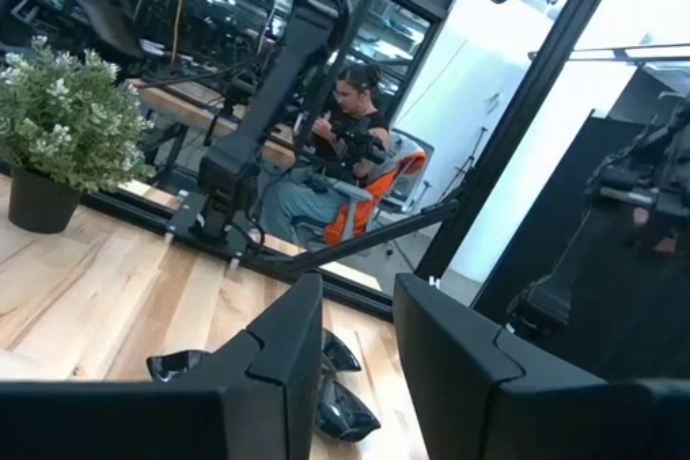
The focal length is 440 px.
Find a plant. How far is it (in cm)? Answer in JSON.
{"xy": [68, 121], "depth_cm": 46.4}
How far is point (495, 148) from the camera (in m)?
0.661
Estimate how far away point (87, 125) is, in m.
0.471
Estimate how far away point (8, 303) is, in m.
0.412
